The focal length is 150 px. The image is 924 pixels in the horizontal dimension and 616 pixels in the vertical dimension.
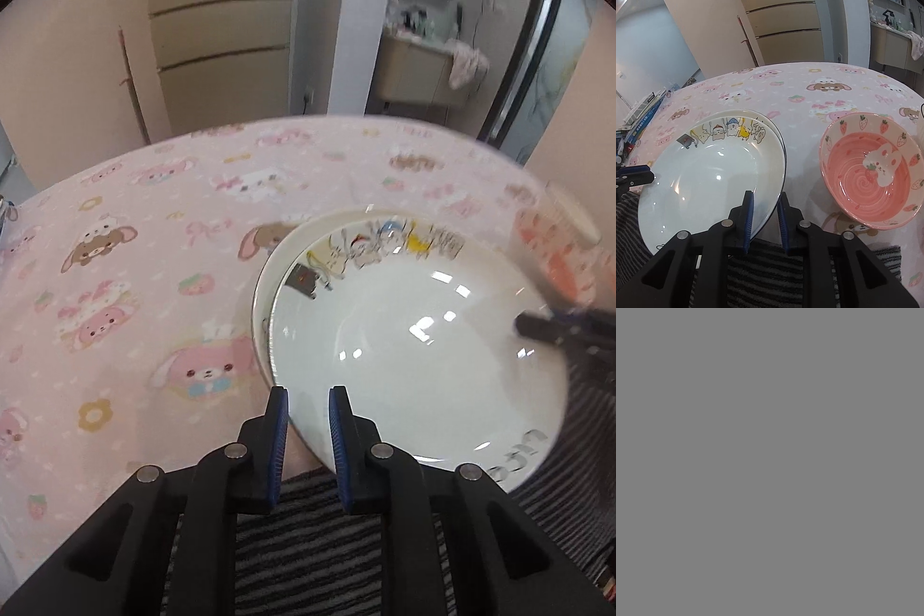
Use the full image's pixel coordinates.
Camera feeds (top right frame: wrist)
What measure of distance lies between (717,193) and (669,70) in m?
3.333

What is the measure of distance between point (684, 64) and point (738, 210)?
378.5cm

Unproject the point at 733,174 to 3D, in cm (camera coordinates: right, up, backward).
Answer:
(-4.5, -2.6, -17.5)

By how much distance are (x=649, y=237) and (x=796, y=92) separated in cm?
35.2

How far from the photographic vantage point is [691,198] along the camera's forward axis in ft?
0.542

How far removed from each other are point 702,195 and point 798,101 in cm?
22.7

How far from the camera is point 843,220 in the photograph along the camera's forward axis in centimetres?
13.3

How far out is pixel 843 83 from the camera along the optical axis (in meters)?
0.270

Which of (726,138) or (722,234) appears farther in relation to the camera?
(726,138)

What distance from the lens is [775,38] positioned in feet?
2.842

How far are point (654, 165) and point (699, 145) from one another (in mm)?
80

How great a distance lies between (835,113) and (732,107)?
208mm

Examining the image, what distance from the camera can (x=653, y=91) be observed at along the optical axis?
1.851 metres

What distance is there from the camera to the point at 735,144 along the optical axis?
194mm

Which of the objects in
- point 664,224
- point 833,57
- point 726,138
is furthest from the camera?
point 833,57

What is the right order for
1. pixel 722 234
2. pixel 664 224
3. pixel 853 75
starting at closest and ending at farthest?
pixel 722 234, pixel 664 224, pixel 853 75

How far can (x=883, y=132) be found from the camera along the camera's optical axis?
131 millimetres

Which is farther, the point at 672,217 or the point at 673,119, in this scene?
the point at 673,119

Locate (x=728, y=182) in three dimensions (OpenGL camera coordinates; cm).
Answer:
(-5.0, -3.5, -17.1)

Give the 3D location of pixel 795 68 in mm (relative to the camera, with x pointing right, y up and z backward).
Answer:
(73, 239, -352)

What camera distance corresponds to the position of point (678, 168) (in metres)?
0.187

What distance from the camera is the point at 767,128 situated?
176 millimetres
